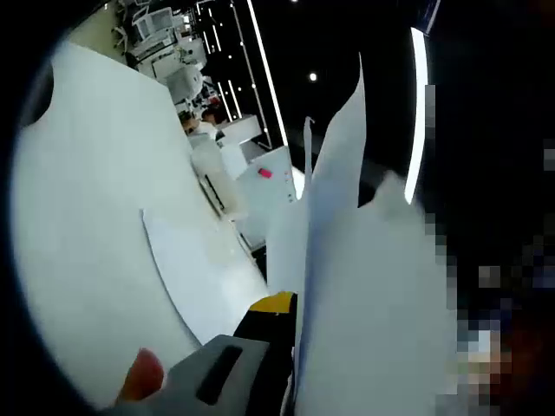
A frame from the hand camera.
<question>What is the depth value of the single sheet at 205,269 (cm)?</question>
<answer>31.3</answer>
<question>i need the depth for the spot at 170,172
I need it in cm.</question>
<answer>36.6</answer>
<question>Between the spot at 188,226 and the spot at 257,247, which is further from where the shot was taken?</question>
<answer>spot at 257,247</answer>
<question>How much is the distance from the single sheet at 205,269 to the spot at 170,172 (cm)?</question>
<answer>24.9</answer>
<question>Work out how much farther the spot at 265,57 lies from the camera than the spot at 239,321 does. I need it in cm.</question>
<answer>269.8</answer>
